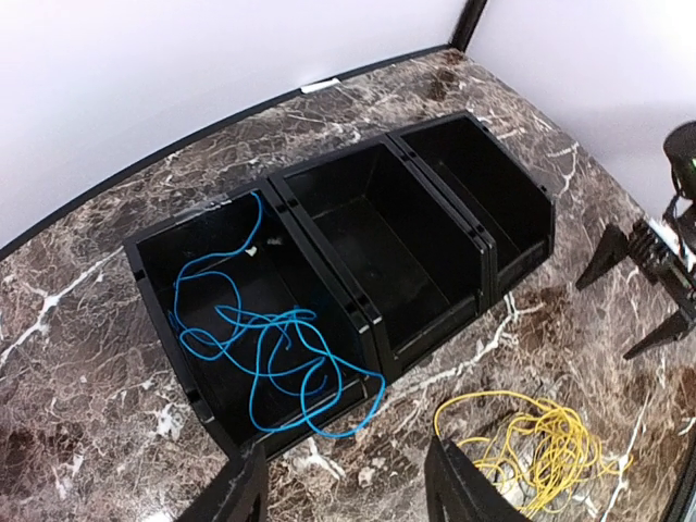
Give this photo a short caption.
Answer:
Cords and three open bins
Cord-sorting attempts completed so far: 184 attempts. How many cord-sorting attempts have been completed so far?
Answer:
So far, 184 attempts have been completed.
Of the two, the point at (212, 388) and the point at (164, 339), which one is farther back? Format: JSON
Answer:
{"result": "point at (212, 388)"}
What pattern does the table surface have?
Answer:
It has a brown marble-like pattern with pale, irregular veins.
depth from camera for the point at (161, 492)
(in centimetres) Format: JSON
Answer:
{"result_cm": 22.4}
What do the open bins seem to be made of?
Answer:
Hard plastic
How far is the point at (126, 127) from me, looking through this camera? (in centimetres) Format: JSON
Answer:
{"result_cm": 34.4}
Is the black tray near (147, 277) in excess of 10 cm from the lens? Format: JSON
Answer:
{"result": true}
